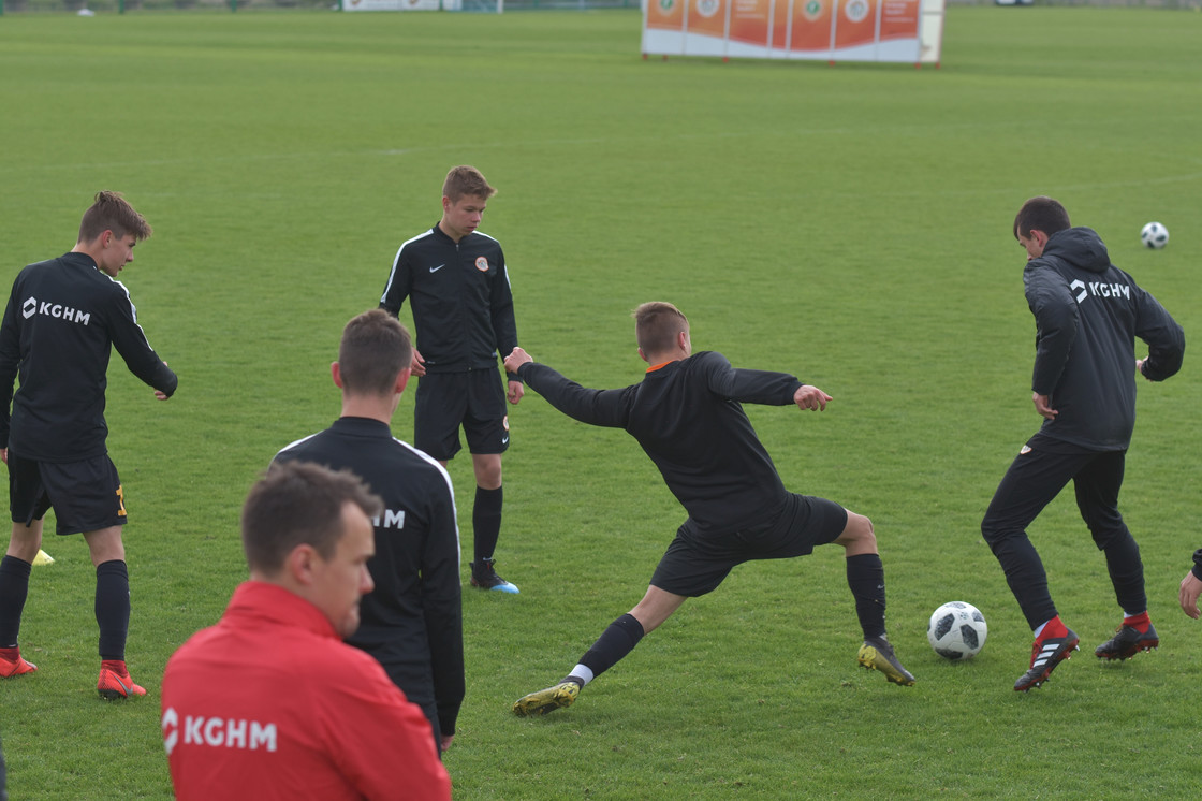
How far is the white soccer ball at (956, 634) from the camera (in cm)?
1296.1
